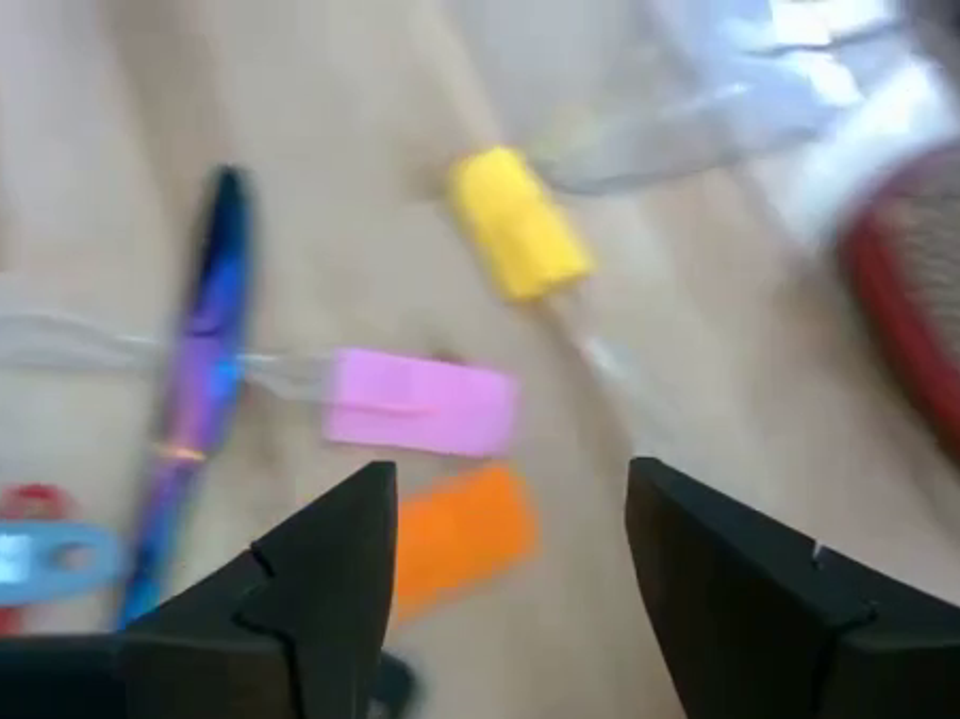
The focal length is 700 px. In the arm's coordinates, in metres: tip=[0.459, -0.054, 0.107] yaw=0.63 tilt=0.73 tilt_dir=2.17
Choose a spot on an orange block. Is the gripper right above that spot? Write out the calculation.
Orange block: pixel (469, 522)
Spot straight below the gripper: (481, 577)
Error right in the image ≈ -0.004 m
Error up in the image ≈ 0.017 m
Image right, in the arm's axes = (cos(yaw), sin(yaw)) = (cos(0.63), sin(0.63)) = (0.808, 0.589)
Image up, in the arm's axes = (-sin(yaw), cos(yaw)) = (-0.589, 0.808)
Move = error right × image right + error up × image up = -0.004 × (0.808, 0.589) + 0.017 × (-0.589, 0.808) = (-0.013, 0.011) m
Target = tip + move = (0.459, -0.054) + (-0.013, 0.011) = (0.446, -0.043) m
Length of the move = √((-0.013)² + 0.011²) = 0.017 m
Lined up (within 0.02 m)? 0.017 < 0.02, so yes
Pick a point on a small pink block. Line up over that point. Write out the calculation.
Small pink block: pixel (407, 403)
Spot straight below the gripper: (481, 577)
Error right in the image ≈ -0.026 m
Error up in the image ≈ 0.056 m
Image right, in the arm's axes = (cos(yaw), sin(yaw)) = (cos(0.63), sin(0.63)) = (0.808, 0.589)
Image up, in the arm's axes = (-sin(yaw), cos(yaw)) = (-0.589, 0.808)
Move = error right × image right + error up × image up = -0.026 × (0.808, 0.589) + 0.056 × (-0.589, 0.808) = (-0.054, 0.030) m
Target = tip + move = (0.459, -0.054) + (-0.054, 0.030) = (0.405, -0.024) m
Length of the move = √((-0.054)² + 0.030²) = 0.062 m
Lined up already (within 0.02 m)? 0.062 ≥ 0.02, so no
